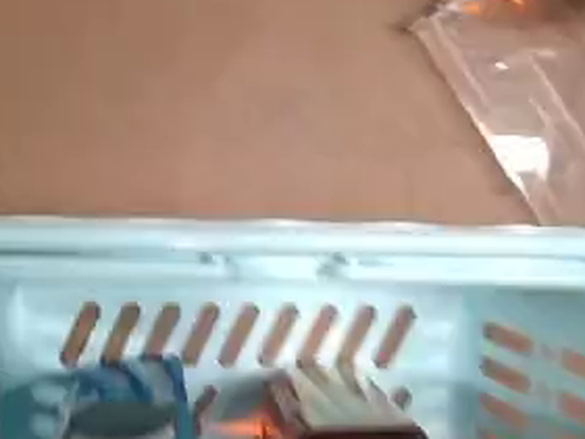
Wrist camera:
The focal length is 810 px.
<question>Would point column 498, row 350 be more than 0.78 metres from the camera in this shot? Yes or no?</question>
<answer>no</answer>
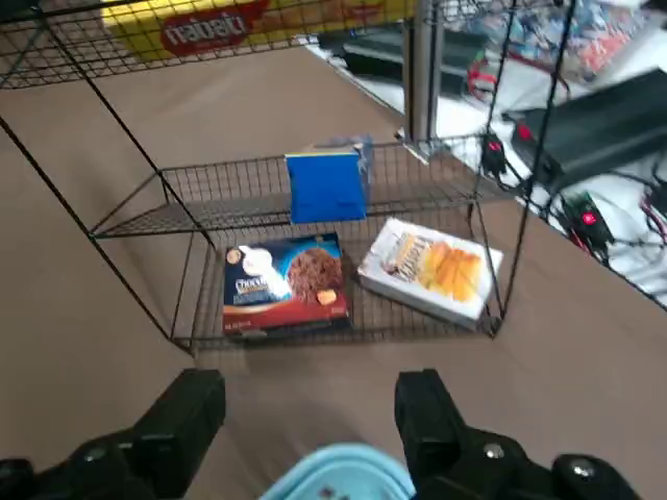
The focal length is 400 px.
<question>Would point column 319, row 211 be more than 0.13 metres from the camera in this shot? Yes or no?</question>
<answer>yes</answer>
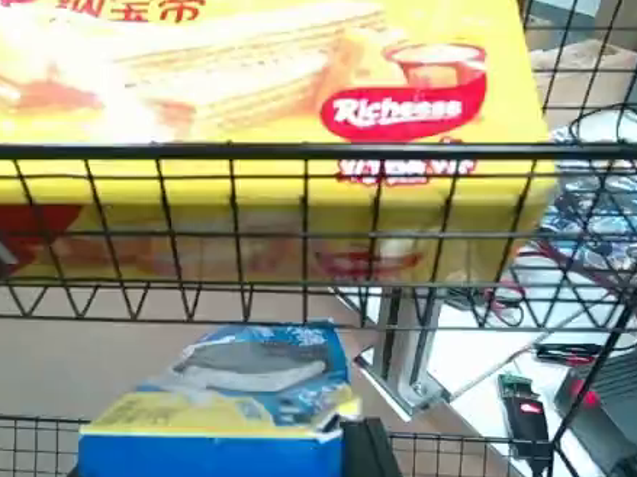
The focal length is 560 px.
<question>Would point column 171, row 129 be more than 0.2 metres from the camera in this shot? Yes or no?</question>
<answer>no</answer>
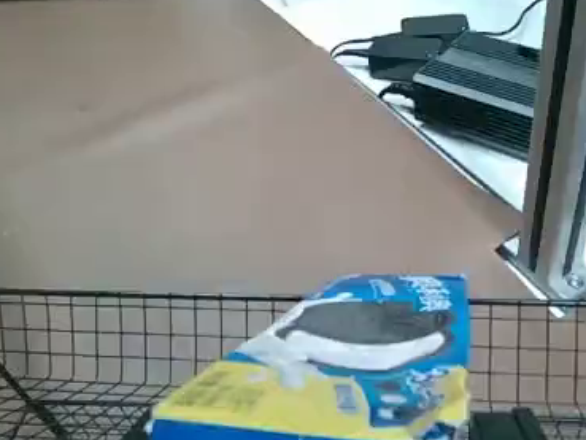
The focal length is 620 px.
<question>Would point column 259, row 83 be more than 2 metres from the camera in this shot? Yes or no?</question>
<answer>no</answer>
